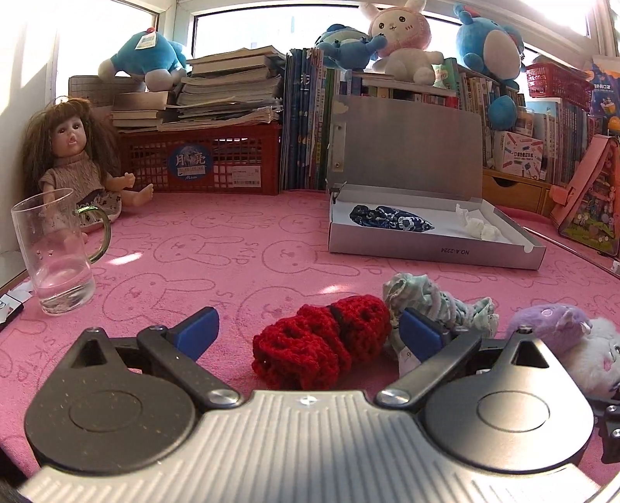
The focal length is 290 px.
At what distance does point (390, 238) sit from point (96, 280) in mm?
322

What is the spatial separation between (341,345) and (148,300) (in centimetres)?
17.7

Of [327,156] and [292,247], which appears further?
[327,156]

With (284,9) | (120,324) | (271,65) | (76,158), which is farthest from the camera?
(284,9)

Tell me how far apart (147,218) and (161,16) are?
0.651 metres

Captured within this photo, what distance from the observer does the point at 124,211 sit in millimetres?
442

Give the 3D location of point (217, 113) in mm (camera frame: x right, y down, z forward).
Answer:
(-171, -240, 477)

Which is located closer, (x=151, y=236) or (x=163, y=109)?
(x=151, y=236)

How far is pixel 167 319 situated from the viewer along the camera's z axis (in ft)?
0.672

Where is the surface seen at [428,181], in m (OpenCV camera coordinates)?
(0.227, -0.119, 0.516)

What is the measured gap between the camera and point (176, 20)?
0.605 meters

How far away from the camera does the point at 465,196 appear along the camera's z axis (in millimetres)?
501

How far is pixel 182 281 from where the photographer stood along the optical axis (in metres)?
0.257

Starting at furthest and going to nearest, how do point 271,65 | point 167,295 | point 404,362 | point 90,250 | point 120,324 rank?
1. point 271,65
2. point 90,250
3. point 167,295
4. point 120,324
5. point 404,362

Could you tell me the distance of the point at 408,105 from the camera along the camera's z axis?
19.83 inches

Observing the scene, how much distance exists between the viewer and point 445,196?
1.631 feet

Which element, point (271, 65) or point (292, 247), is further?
point (271, 65)

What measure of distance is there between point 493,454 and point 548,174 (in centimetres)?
74.8

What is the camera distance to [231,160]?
538mm

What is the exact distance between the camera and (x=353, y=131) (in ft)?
1.700

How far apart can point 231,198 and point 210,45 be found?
0.531 m

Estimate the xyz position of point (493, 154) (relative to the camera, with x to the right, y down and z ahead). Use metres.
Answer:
(0.430, -0.210, 0.558)

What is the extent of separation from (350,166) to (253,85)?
0.791 ft
